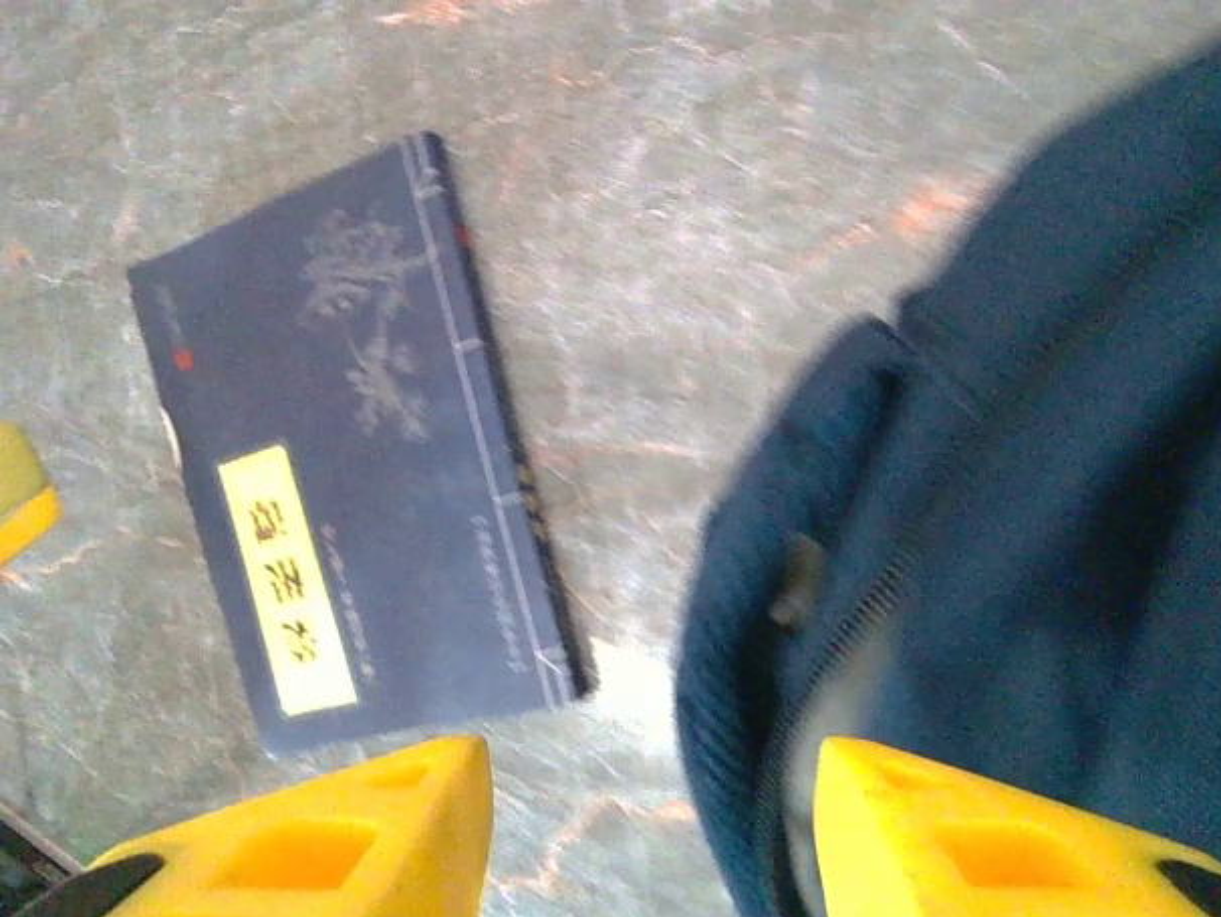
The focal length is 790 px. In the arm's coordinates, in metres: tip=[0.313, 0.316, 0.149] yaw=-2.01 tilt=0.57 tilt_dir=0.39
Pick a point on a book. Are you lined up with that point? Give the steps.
Book: pixel (343, 525)
Spot straight below the gripper: (791, 643)
Error right in the image ≈ -0.170 m
Error up in the image ≈ 0.005 m
Image right, in the arm's axes = (cos(yaw), sin(yaw)) = (cos(-2.01), sin(-2.01)) = (-0.425, -0.905)
Image up, in the arm's axes = (-sin(yaw), cos(yaw)) = (0.905, -0.425)
Move = error right · image right + error up · image up = -0.170 · (-0.425, -0.905) + 0.005 · (0.905, -0.425) = (0.077, 0.152) m
Target = tip + move = (0.313, 0.316) + (0.077, 0.152) = (0.390, 0.468) m
Length of the move = √(0.077² + 0.152²) = 0.170 m
Lined up (within 0.02 m)? 0.170 ≥ 0.02, so no
